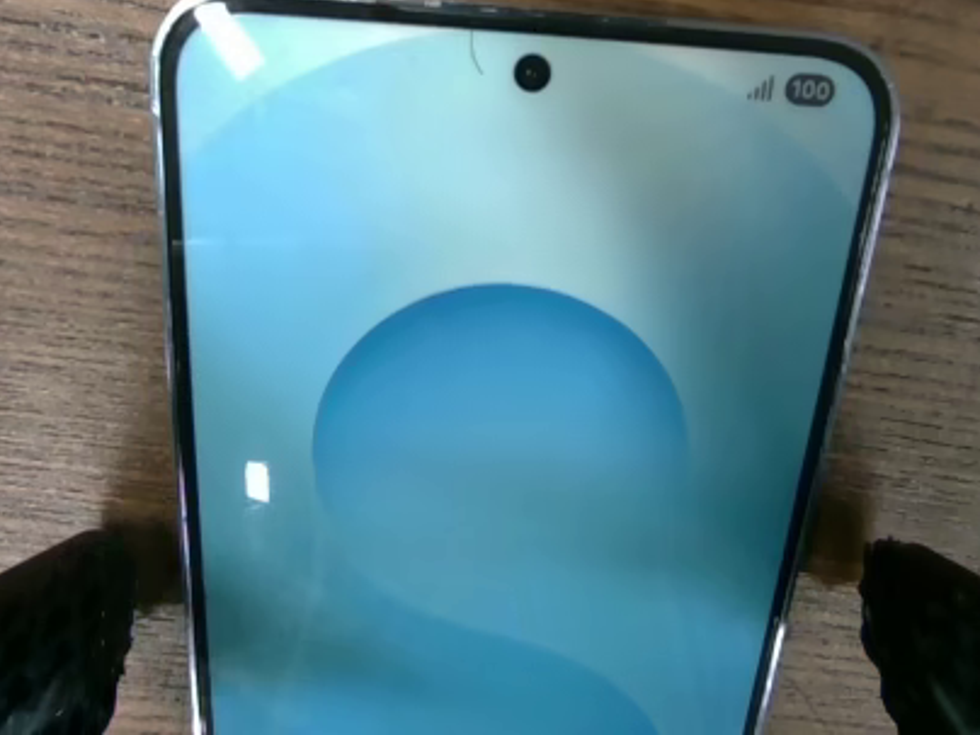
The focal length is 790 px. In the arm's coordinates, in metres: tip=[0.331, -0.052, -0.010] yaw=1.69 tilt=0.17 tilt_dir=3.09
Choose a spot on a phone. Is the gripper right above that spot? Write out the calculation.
Phone: pixel (513, 348)
Where the gripper would land: (505, 574)
Error right in the picture ≈ 0.001 m
Error up in the picture ≈ 0.030 m
Picture right, in the arm's axes = (cos(yaw), sin(yaw)) = (cos(1.69), sin(1.69)) = (-0.119, 0.993)
Picture up, in the arm's axes = (-sin(yaw), cos(yaw)) = (-0.993, -0.119)
Move = error right × picture right + error up × picture up = 0.001 × (-0.119, 0.993) + 0.030 × (-0.993, -0.119) = (-0.030, -0.003) m
Target = tip + move = (0.331, -0.052) + (-0.030, -0.003) = (0.301, -0.055) m
Length of the move = √((-0.030)² + (-0.003)²) = 0.030 m
Lined up (within 0.02 m)? 0.030 ≥ 0.02, so no
